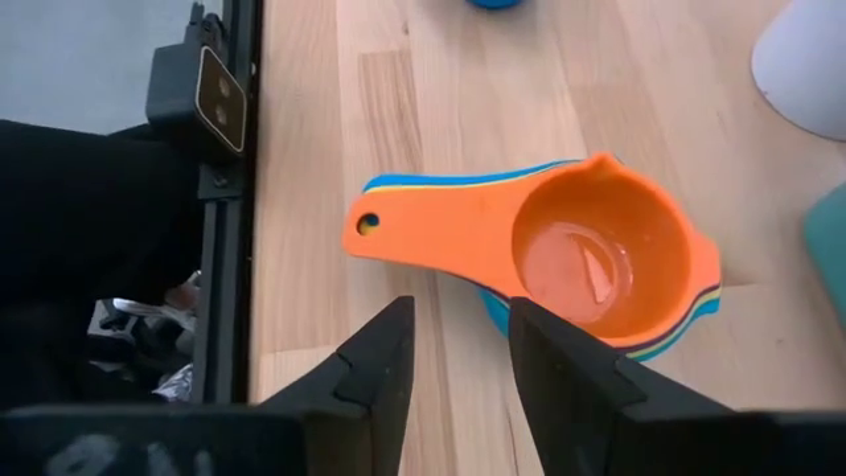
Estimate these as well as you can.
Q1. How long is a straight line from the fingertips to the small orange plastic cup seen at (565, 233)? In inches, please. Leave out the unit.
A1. 4.1

